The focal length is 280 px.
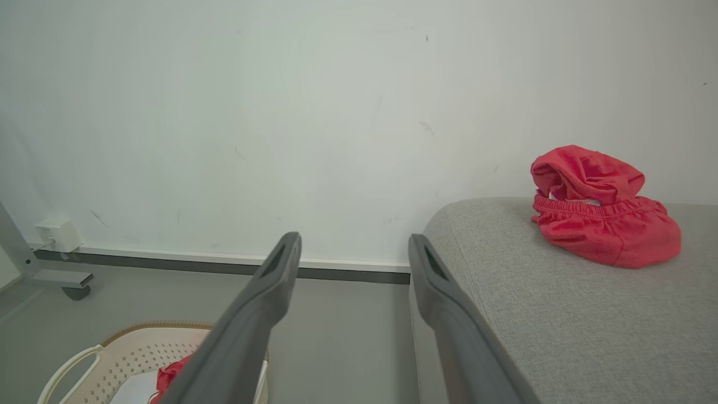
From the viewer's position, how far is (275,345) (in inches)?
24.57

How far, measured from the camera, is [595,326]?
0.242 meters

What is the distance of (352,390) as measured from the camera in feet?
1.762

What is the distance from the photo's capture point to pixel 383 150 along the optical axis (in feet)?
2.000

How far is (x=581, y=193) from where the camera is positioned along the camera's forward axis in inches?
12.60

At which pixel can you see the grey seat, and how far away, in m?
[561, 314], 0.261 m

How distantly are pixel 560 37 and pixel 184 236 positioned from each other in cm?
98.7

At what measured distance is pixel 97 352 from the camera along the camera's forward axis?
434 mm

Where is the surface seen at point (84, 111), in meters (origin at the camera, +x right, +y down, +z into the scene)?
(-0.648, -0.266, 0.615)

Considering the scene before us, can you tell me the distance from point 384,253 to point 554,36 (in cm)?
58.0

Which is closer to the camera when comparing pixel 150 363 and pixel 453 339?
pixel 453 339

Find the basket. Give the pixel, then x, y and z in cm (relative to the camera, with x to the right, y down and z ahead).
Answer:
(129, 351), at (-41.5, 23.1, 47.9)

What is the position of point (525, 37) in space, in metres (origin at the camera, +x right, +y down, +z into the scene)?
(0.302, -0.338, 0.481)

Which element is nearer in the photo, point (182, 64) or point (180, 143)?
point (182, 64)

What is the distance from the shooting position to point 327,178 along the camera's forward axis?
25.70 inches

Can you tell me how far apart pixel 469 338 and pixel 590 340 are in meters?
0.256

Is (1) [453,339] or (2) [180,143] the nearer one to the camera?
(1) [453,339]

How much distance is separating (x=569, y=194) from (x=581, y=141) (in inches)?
13.20

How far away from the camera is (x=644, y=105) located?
512 mm
